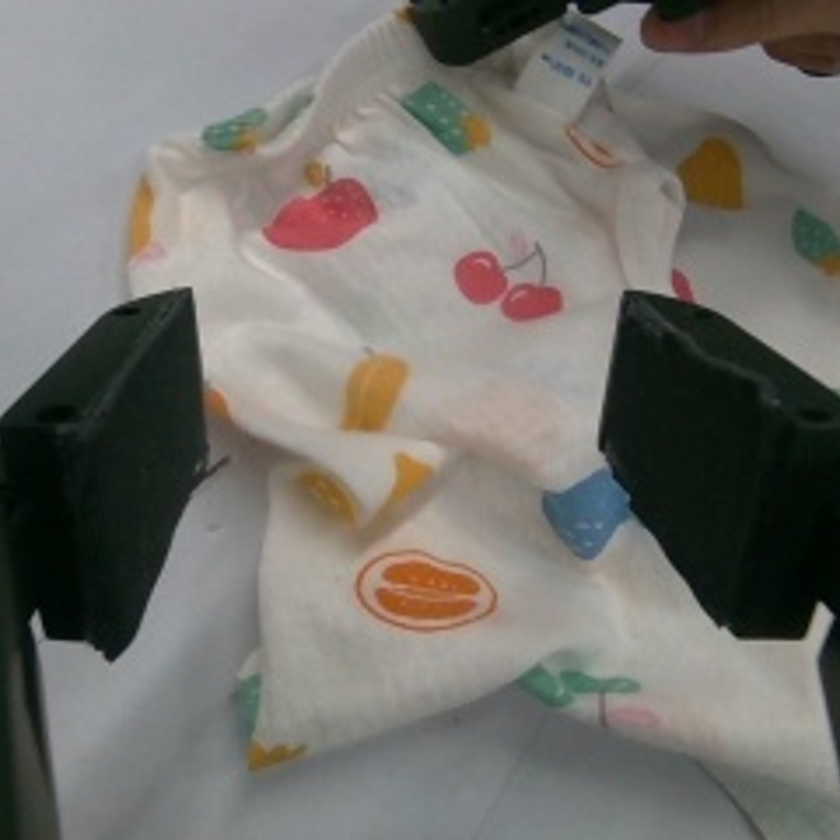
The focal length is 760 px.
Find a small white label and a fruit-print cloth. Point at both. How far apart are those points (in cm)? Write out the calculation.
Small white label: pixel (575, 50), depth: about 22.5 cm
Fruit-print cloth: pixel (407, 232), depth: about 21.0 cm
Difference across the image: about 7.8 cm
Depth difference = 22.5 - 21.0 = 1.5 cm
Total distance = sqrt(difference across the image^2 + depth difference^2) = sqrt(7.8^2 + 1.5^2) = 7.9 cm
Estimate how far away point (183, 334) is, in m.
0.107
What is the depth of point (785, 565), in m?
0.083
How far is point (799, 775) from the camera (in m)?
0.171
